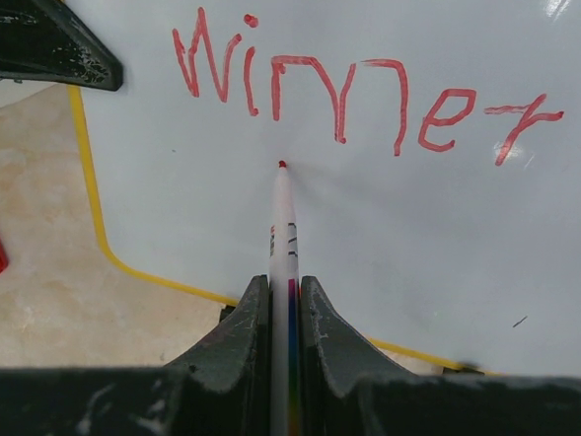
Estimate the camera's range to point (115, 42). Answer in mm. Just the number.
177
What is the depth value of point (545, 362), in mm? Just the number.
239
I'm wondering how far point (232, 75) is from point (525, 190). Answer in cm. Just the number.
13.1
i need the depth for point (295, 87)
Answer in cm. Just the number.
17.1
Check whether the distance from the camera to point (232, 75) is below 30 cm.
Yes
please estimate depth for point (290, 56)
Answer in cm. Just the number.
16.4
